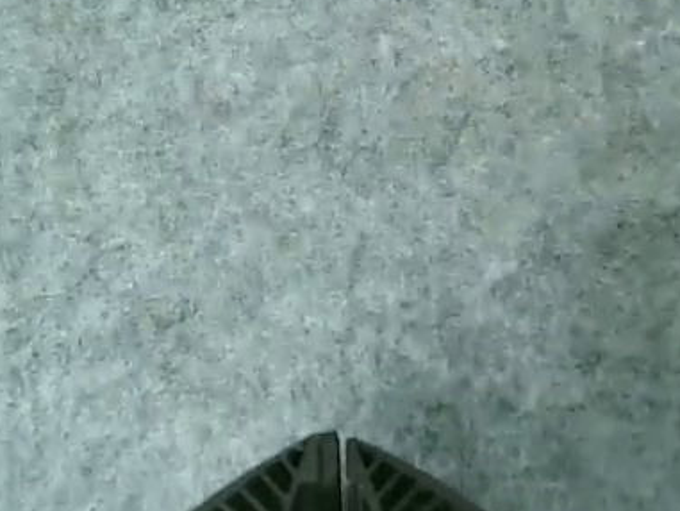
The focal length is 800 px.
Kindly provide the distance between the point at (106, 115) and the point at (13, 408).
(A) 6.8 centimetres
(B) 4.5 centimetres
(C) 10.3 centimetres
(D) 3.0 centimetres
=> A
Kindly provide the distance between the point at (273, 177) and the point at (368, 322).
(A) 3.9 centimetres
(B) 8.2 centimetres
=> A
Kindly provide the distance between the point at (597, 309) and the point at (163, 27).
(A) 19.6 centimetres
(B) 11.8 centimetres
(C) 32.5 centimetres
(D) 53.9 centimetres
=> B
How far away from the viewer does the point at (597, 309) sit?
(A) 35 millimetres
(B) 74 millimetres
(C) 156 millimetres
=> C
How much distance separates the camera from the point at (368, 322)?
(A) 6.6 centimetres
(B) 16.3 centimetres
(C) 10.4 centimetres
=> B
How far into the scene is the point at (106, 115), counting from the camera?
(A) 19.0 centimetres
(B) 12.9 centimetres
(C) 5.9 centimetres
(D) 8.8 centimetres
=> A
